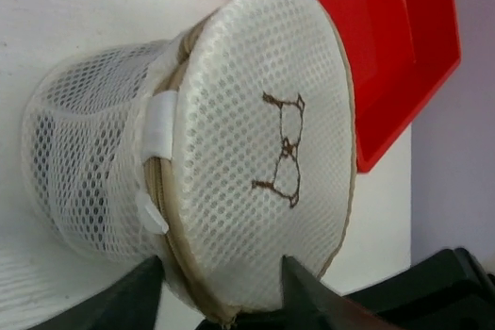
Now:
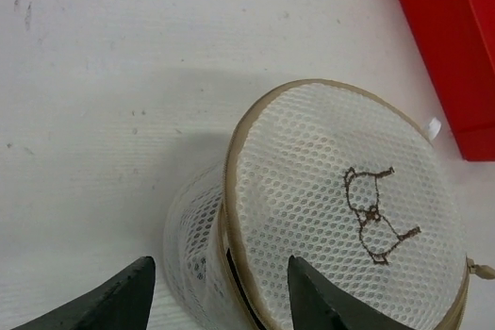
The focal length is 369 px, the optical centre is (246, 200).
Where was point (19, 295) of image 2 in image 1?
out of view
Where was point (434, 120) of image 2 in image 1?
hidden
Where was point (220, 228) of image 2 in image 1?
moved
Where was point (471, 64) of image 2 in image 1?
hidden
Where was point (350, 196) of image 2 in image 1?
moved
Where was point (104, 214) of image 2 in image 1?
out of view
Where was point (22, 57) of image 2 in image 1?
out of view
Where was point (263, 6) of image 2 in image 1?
out of view
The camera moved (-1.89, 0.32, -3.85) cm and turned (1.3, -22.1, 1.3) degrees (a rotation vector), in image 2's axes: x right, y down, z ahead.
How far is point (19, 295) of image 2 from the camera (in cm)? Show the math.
Same point in image 1: out of view, so can't triangulate
Estimated depth ≈ 25.2 cm
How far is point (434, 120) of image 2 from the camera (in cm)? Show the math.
Same point in image 1: hidden, so can't triangulate
Estimated depth ≈ 40.7 cm
